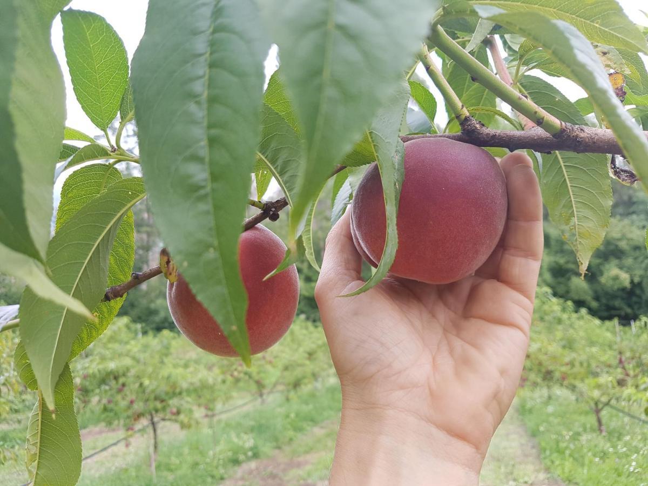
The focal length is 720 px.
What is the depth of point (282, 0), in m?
0.18
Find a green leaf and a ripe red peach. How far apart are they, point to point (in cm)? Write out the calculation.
Green leaf: at (74, 278), depth ≈ 30.7 cm
Ripe red peach: at (434, 211), depth ≈ 33.0 cm
Gap in the image plane ≈ 16.1 cm
Depth gap = 33.0 - 30.7 = 2.3 cm
Total distance = √(gap in the image plane² + depth gap²) = √(16.1² + 2.3²) = 16.3 cm
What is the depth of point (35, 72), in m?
0.21
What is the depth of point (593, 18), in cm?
26.8
